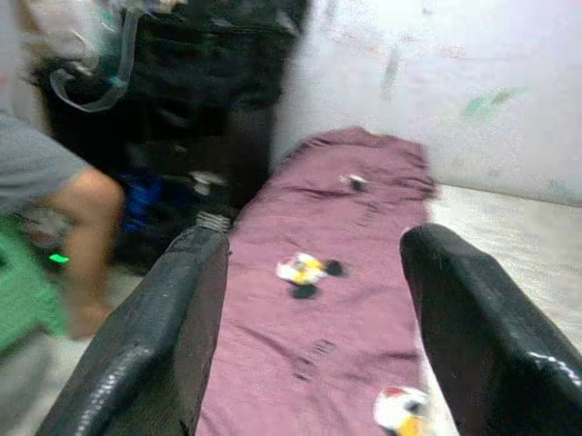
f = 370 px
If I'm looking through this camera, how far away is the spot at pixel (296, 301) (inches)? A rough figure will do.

approx. 27 in

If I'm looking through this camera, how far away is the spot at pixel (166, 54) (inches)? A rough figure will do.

approx. 38 in

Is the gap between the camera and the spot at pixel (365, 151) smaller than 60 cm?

nope

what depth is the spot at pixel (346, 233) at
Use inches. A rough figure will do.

approx. 35 in

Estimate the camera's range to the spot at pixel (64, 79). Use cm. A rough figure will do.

approx. 109 cm

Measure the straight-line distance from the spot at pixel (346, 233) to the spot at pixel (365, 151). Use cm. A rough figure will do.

approx. 42 cm

